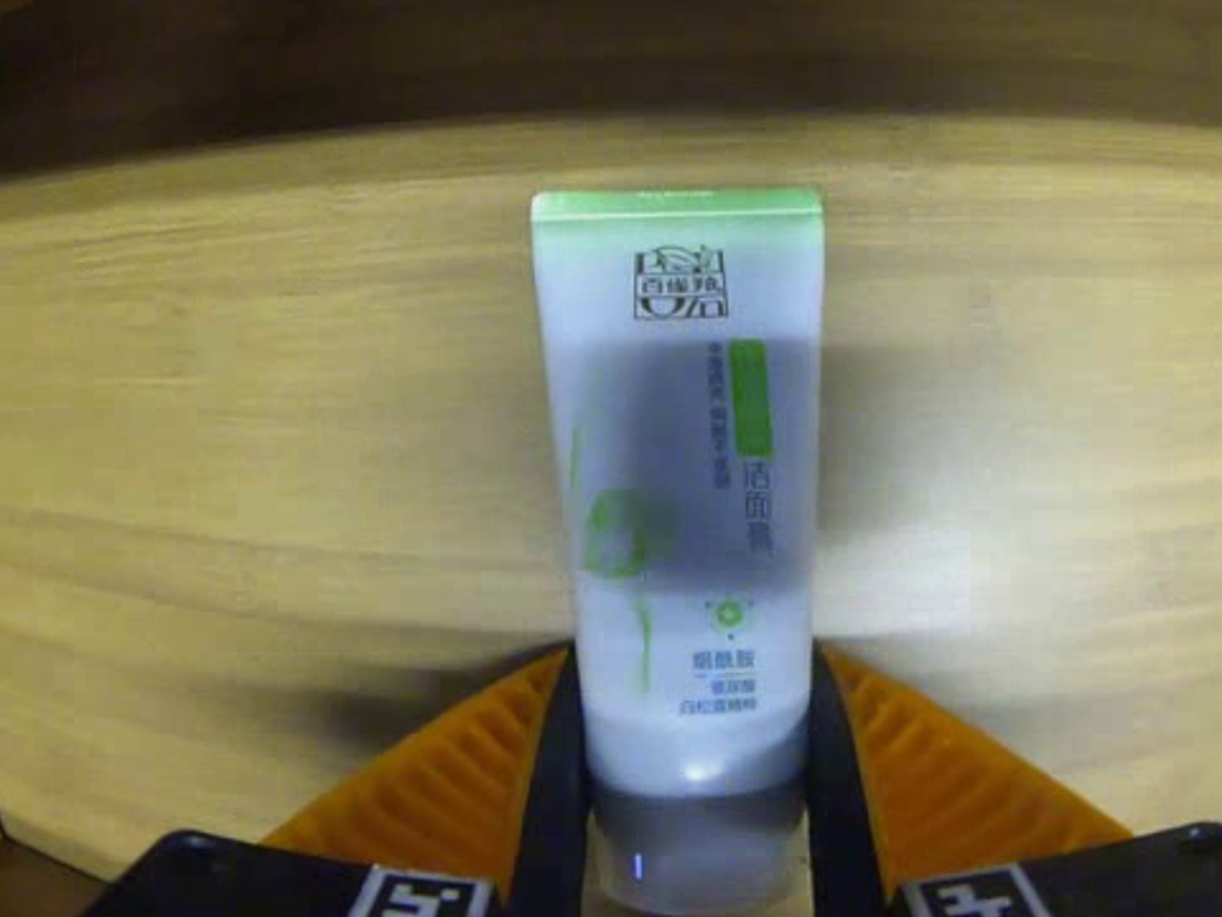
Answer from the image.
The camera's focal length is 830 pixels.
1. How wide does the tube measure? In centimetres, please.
3.5 centimeters
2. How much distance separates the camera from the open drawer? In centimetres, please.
15.5 centimeters
